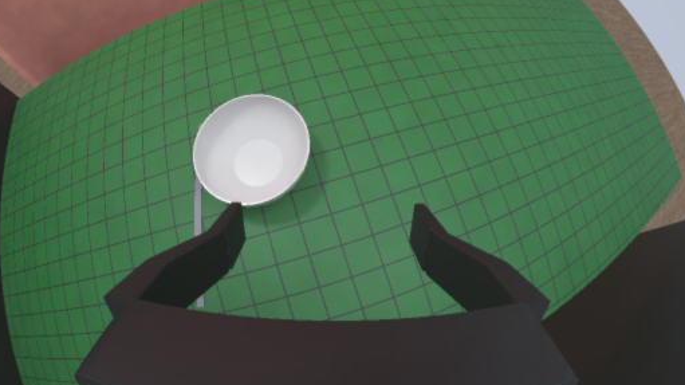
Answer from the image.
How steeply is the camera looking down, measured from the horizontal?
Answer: approx. 74°
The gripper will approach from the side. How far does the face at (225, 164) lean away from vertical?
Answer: approx. 55°
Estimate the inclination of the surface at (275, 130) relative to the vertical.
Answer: approx. 52°
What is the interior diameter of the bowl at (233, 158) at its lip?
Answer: approx. 5.7 inches
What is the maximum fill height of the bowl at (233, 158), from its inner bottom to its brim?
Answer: approx. 2.2 inches
